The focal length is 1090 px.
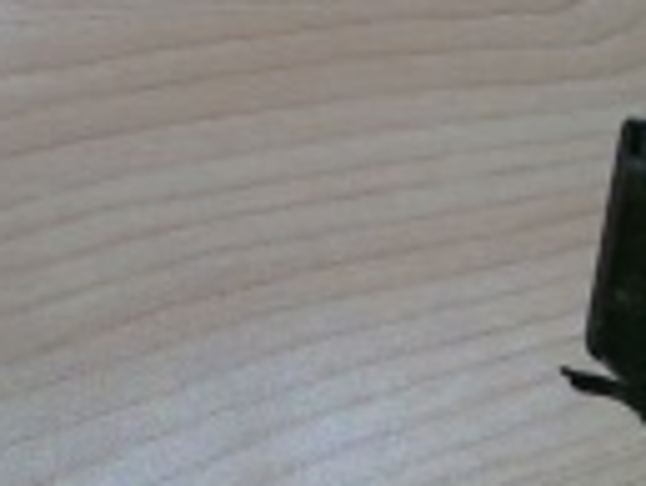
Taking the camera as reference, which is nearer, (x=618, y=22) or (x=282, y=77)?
(x=282, y=77)

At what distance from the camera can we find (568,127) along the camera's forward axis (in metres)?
0.215

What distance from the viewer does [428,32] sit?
8.50 inches

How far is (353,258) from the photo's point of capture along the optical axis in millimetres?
169

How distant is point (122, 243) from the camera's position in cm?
15.1

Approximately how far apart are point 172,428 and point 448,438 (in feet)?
0.131

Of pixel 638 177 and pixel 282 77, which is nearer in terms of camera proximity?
pixel 638 177

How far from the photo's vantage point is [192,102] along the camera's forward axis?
0.574ft

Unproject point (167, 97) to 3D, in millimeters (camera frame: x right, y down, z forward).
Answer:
(-25, -23, 173)

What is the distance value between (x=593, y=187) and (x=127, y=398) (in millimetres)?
104

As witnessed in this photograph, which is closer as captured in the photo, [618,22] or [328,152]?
[328,152]

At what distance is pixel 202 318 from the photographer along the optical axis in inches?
5.87

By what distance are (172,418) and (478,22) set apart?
121 millimetres

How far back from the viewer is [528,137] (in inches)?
8.20

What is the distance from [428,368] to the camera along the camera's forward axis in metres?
0.162

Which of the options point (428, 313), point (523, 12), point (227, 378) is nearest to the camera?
point (227, 378)

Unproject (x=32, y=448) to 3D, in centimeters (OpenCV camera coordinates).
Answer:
(-3.4, 2.4, 12.6)

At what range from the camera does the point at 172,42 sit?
0.182 metres

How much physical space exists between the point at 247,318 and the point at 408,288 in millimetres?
29

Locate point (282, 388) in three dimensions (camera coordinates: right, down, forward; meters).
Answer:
(-0.006, 0.019, 0.148)

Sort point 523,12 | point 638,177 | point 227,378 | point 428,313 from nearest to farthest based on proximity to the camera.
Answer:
point 638,177
point 227,378
point 428,313
point 523,12

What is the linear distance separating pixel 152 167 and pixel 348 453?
0.050 meters

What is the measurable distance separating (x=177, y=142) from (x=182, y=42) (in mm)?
25
